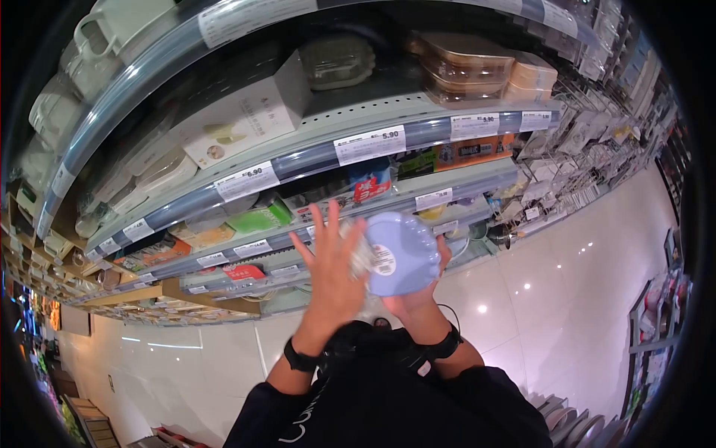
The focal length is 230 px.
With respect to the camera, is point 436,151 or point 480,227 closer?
point 436,151

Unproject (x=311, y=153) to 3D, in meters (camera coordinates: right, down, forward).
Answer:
(-0.046, -0.087, 0.278)

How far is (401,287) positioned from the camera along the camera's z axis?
248 millimetres

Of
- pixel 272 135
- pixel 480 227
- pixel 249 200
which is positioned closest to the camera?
pixel 272 135

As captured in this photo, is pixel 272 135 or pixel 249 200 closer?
pixel 272 135

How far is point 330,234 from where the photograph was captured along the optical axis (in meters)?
0.26

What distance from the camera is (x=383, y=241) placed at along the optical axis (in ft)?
0.81

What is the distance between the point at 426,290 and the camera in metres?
0.26

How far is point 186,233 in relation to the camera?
1.401ft

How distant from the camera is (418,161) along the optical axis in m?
0.46

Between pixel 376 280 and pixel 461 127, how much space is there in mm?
236

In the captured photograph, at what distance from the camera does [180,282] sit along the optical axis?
717mm

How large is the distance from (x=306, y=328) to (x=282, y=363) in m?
0.10

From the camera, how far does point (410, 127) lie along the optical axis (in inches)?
10.56

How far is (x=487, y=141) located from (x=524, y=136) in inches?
7.15

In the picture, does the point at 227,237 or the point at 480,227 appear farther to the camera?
the point at 480,227

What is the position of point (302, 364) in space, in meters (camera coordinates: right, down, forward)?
(-0.065, 0.204, 0.282)

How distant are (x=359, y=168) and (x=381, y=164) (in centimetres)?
4.0

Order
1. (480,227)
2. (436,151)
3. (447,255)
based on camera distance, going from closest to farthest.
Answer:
(447,255)
(436,151)
(480,227)

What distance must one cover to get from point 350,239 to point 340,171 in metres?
0.18

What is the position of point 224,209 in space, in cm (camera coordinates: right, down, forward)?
(-21.9, -2.4, 36.8)

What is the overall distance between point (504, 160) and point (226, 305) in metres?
1.35

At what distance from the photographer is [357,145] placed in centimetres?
27.4
